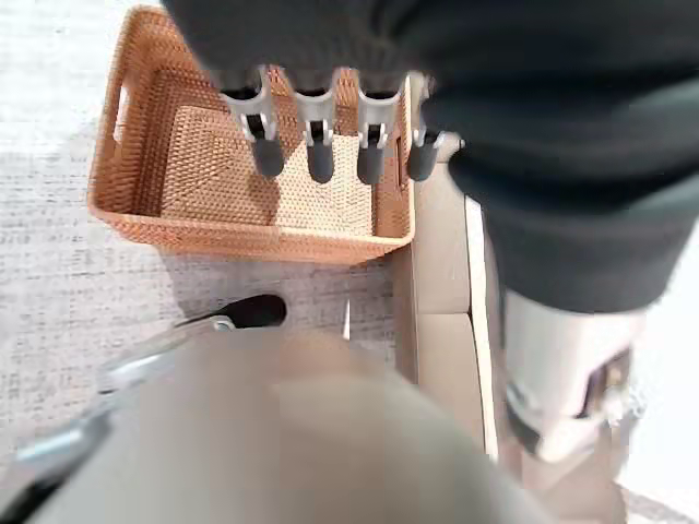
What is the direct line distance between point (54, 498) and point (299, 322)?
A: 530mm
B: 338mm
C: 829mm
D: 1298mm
A
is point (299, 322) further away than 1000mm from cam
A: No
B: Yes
A
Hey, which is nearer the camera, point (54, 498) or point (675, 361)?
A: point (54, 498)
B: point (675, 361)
A
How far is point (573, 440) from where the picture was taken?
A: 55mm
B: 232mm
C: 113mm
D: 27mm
C
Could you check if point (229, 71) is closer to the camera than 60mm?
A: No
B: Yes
A
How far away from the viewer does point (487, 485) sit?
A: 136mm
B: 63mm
A
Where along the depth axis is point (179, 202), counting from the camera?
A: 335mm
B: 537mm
B
